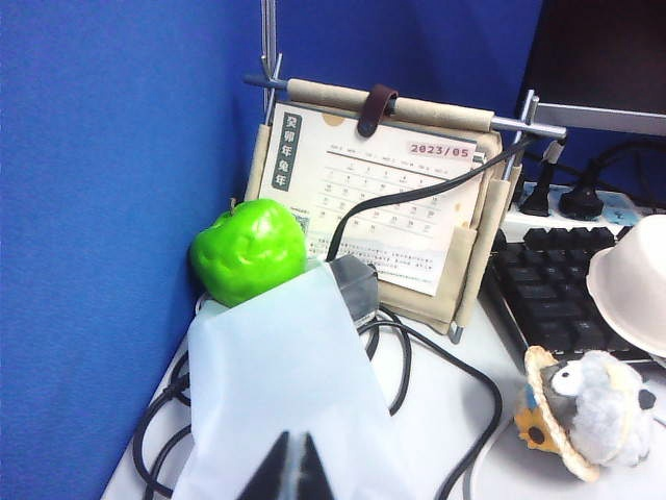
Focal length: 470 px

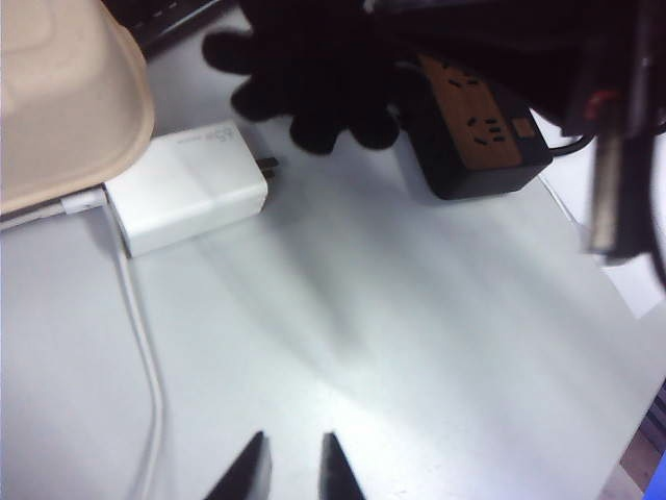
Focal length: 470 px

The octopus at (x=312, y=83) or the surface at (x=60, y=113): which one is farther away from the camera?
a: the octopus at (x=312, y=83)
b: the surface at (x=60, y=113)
a
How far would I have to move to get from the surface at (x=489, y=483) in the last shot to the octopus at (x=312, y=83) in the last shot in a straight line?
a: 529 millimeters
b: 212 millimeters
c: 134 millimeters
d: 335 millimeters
b
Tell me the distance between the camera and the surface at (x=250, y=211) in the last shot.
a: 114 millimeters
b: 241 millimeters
b
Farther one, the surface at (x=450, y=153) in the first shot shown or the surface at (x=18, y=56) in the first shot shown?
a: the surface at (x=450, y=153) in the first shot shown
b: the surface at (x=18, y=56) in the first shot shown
a
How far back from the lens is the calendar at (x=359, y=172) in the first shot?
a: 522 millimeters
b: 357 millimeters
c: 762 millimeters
b
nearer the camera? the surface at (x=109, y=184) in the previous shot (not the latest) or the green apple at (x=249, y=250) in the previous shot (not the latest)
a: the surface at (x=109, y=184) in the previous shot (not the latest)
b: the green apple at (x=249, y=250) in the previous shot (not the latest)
a
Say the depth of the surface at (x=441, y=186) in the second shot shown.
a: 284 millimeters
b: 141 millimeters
a
